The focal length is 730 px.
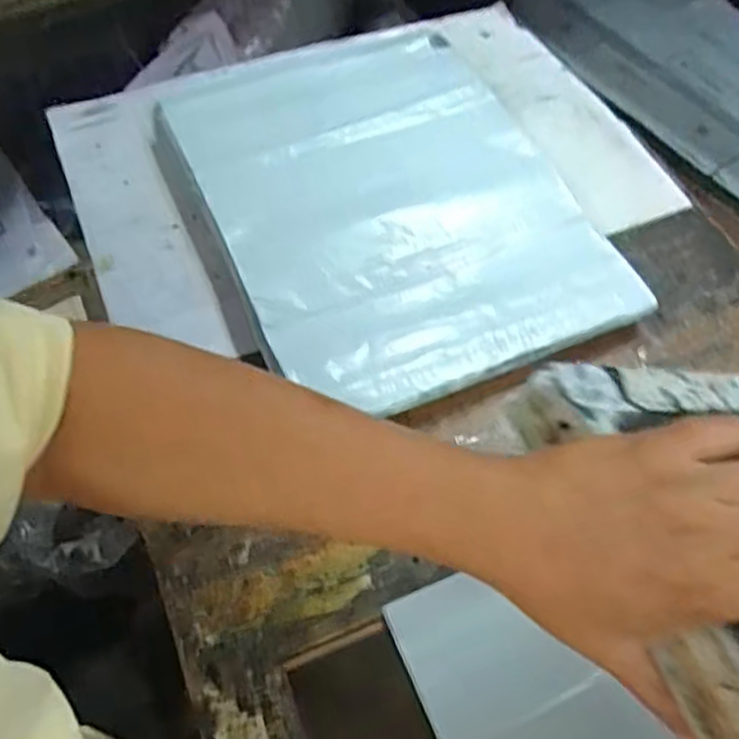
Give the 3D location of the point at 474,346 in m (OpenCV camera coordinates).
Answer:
(0.109, -0.024, 0.761)

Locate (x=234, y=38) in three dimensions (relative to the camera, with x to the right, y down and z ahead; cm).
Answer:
(-39.0, -95.5, 210.7)

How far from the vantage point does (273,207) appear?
84.9 cm

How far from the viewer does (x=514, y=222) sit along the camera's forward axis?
0.864m

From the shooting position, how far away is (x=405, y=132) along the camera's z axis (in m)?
0.906

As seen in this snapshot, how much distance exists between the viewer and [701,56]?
5.343 feet

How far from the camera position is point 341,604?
25.53 inches

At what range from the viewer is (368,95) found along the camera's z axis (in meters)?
0.930

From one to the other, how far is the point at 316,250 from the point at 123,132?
0.336 meters

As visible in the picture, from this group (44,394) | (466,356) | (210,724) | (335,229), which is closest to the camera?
(44,394)

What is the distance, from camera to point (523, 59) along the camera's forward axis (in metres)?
1.079

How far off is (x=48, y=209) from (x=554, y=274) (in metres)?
1.558

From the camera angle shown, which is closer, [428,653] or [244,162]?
[428,653]

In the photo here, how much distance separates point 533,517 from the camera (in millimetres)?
314

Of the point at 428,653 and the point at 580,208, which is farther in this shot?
the point at 580,208

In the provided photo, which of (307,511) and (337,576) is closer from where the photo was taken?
(307,511)

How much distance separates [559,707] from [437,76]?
0.756 metres

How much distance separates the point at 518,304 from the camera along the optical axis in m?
0.796

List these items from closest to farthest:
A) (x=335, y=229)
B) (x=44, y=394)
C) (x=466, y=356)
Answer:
(x=44, y=394) < (x=466, y=356) < (x=335, y=229)

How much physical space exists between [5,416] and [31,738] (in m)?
0.131

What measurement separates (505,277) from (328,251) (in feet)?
0.663

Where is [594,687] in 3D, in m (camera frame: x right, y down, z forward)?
(0.188, 0.266, 0.609)

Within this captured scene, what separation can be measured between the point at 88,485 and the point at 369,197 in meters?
0.609
